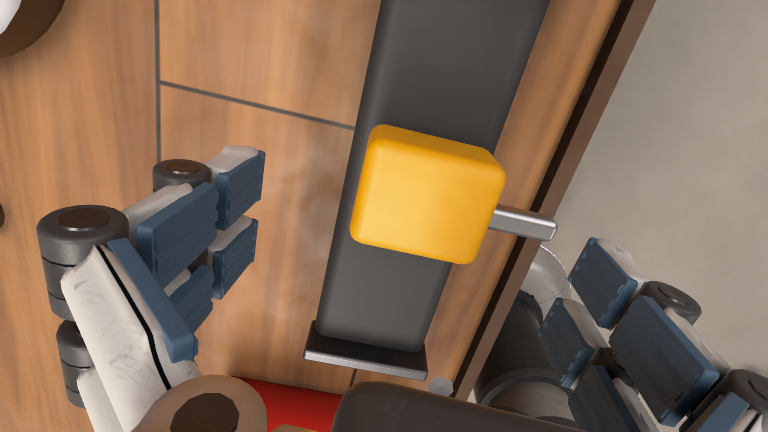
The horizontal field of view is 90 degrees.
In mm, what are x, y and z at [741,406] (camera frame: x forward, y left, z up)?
(77, -71, -38)

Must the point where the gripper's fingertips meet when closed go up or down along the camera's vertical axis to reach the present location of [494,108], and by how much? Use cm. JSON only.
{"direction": "up", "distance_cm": 6.2}

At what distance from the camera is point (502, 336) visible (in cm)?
69.5

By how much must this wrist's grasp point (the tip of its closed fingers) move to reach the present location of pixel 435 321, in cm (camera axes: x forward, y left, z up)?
(11.6, -2.5, -6.0)

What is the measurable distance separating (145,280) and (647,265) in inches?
57.88

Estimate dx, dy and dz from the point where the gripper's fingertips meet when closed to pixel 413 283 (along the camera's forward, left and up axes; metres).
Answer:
(0.069, -0.006, -0.026)

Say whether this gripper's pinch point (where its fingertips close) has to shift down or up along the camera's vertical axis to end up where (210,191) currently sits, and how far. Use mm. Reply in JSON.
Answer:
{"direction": "up", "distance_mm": 19}

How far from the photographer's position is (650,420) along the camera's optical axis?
0.352 feet

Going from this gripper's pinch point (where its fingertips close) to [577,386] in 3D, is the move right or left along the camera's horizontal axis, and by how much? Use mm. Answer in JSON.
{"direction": "right", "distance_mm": 52}

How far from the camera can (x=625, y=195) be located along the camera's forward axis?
113.2 cm

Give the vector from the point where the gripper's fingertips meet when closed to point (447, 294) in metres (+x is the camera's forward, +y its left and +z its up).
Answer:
(0.106, -0.031, -0.039)

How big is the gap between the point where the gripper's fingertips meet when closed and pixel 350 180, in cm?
6.1

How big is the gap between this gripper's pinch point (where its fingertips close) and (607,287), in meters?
0.07

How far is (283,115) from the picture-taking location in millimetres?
206

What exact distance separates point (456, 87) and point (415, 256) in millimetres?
89

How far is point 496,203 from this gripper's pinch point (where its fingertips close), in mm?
37

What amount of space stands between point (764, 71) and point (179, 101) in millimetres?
1364

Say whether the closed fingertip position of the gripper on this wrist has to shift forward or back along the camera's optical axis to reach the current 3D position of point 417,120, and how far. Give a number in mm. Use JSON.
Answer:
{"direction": "forward", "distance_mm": 30}

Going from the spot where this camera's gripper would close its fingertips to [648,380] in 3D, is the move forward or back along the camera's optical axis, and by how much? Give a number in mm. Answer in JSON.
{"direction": "back", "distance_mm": 50}

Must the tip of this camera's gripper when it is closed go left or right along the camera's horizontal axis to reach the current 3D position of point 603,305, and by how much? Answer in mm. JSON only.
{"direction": "right", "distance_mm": 59}
